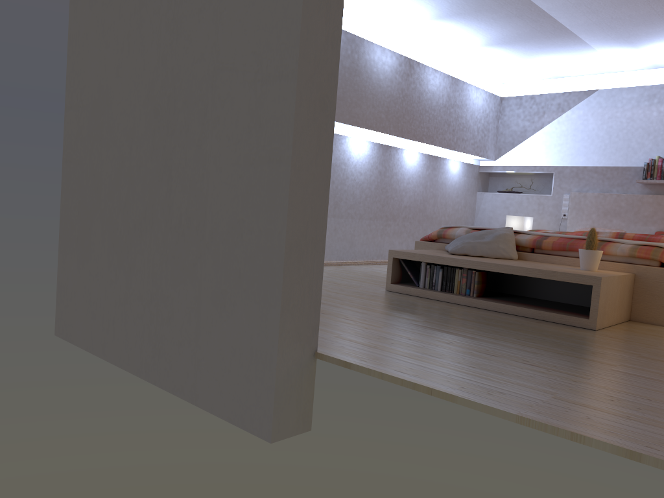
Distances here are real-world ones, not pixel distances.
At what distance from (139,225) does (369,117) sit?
333cm

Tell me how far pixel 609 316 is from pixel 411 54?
3.68m

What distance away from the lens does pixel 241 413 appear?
89.8 inches

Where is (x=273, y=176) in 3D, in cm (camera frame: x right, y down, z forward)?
(-22, -27, 216)

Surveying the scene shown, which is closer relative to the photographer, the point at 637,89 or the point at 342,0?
the point at 342,0

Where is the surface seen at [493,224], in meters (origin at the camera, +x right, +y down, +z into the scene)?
(2.15, -0.32, 7.63)

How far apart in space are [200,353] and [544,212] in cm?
576

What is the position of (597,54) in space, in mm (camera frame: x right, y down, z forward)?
(2753, -2020, 5962)

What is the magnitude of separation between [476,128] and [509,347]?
199 inches

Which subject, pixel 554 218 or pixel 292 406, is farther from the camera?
pixel 554 218

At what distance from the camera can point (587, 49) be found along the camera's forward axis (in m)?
5.84

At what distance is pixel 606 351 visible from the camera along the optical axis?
2.72 m

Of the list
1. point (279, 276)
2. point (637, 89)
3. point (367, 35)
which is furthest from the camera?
point (637, 89)

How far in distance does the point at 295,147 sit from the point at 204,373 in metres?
1.05

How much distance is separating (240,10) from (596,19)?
12.9ft

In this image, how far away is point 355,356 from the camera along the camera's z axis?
225 centimetres

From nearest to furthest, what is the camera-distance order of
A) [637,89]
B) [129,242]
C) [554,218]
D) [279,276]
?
[279,276] < [129,242] < [637,89] < [554,218]

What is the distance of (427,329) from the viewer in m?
2.92

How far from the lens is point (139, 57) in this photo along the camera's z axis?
282 cm

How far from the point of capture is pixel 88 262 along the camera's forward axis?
3199mm

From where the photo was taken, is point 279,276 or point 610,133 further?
point 610,133

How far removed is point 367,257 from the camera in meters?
6.20

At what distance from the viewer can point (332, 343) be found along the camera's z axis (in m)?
2.45
